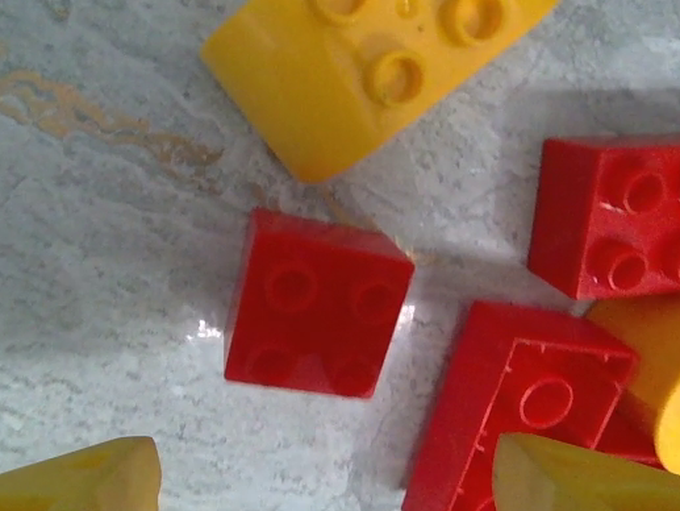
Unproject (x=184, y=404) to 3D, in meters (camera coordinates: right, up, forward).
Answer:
(-0.037, -0.036, 0.121)

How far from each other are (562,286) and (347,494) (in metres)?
0.079

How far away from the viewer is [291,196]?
0.110 m

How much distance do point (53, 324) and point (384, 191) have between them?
7.8 centimetres

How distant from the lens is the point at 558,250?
116mm

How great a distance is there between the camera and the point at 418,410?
0.135m

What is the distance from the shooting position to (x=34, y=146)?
0.097m

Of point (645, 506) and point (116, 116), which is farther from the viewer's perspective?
point (116, 116)

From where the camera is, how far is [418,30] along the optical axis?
86 millimetres

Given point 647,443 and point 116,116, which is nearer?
point 116,116

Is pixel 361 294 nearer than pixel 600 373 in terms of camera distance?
Yes

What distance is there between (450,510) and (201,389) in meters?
0.066

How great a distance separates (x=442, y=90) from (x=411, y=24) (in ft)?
0.039

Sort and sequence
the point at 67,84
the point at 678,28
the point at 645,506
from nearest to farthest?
the point at 645,506, the point at 67,84, the point at 678,28

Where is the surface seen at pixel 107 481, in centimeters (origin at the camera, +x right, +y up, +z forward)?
(-3.3, -3.2, 7.1)

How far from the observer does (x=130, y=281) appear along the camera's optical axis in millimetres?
109

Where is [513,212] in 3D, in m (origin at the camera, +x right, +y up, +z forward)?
(0.040, 0.010, 0.122)

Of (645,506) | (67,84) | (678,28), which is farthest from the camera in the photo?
(678,28)

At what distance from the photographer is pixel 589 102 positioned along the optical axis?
4.60 inches

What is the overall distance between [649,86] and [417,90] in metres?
0.065

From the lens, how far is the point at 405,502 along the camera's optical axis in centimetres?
14.2

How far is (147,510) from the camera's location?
0.086m

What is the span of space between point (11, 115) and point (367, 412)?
10.3 centimetres
